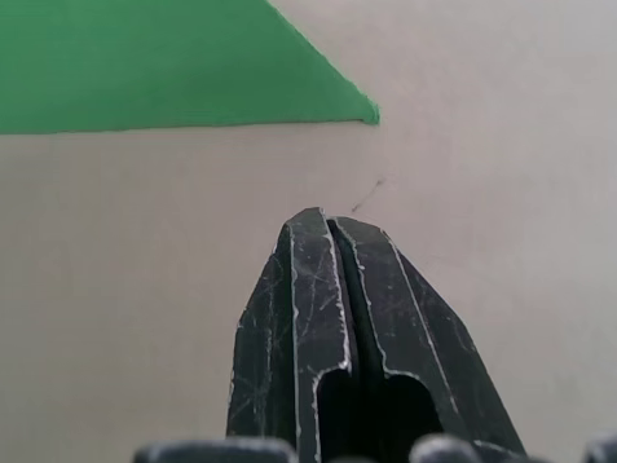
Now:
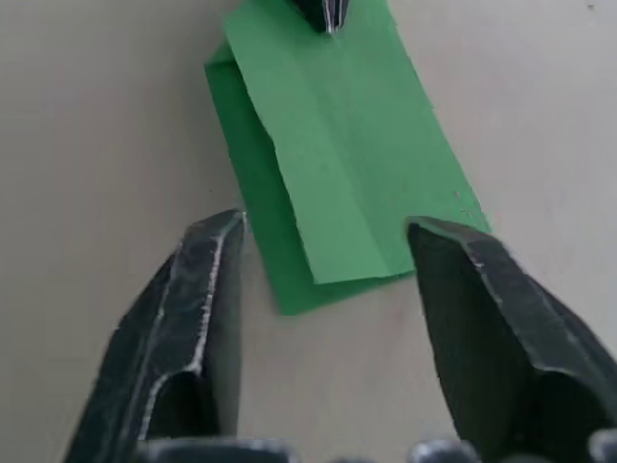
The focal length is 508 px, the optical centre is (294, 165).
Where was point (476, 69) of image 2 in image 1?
[460, 56]
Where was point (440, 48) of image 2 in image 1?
[414, 48]
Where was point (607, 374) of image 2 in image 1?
on the gripper
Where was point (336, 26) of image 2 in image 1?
moved
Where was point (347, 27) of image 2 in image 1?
moved
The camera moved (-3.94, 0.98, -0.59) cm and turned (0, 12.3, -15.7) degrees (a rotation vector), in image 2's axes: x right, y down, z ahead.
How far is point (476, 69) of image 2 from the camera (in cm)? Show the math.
Same point in image 1: (460, 56)
Lens distortion: small
Corrected for the turn = (460, 56) rotated by (0, -12.3, 15.7) degrees = (369, 94)
Shift in x = 369 - 476 = -107 px
Pixels from centre = 369 - 294 = 75 px
Depth = (focal length * move right - pixels from centre * move ahead) / shift = (508 * (-3.94) - 75 * (-0.59)) / (-107) = (-2001.52 - (-44.25)) / (-107) = -1957.27 / (-107) = 18.3 cm
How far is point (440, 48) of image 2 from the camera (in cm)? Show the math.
Same point in image 1: (414, 48)
Lens distortion: small
Corrected for the turn = (414, 48) rotated by (0, -12.3, 15.7) degrees = (330, 73)
Shift in x = 330 - 440 = -110 px
Pixels from centre = 330 - 294 = 36 px
Depth = (focal length * move right - pixels from centre * move ahead) / shift = (508 * (-3.94) - 36 * (-0.59)) / (-110) = (-2001.52 - (-21.24)) / (-110) = -1980.28 / (-110) = 18.0 cm
